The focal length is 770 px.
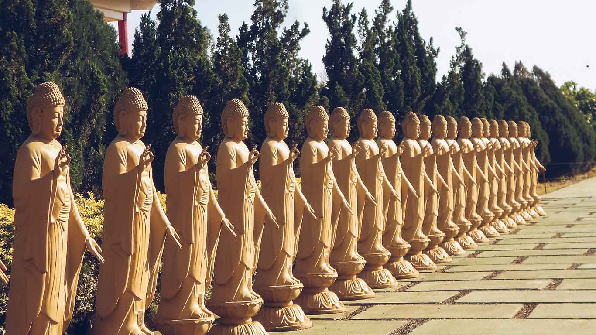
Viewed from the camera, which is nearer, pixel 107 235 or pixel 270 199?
pixel 107 235

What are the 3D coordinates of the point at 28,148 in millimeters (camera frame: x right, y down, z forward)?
(-1835, -129, 5203)

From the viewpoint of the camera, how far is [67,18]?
998 centimetres

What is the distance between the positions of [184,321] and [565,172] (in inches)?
1043

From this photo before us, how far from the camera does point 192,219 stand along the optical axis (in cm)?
633

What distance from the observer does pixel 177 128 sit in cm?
661

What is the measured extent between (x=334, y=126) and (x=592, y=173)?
2668 cm

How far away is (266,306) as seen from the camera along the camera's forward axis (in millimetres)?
7727

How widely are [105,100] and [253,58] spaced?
421cm

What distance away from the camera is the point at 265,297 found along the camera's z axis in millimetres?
7684

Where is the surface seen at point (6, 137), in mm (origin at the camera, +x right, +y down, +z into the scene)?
(-3580, -367, 9391)

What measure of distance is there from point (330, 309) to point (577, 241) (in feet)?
22.2

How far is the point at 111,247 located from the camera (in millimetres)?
5707

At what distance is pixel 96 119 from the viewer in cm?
1040

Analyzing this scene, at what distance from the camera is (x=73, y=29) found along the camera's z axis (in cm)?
1064

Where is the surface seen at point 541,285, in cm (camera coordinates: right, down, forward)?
(299, 145, 939)

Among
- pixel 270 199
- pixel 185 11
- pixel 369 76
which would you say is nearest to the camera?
pixel 270 199

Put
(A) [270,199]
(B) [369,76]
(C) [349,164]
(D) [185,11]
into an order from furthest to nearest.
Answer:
(B) [369,76] > (D) [185,11] > (C) [349,164] > (A) [270,199]

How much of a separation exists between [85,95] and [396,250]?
467 cm

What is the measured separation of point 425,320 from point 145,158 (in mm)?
3584

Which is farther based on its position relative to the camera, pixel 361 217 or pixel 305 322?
pixel 361 217

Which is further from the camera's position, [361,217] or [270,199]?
[361,217]

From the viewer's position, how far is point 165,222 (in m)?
5.99
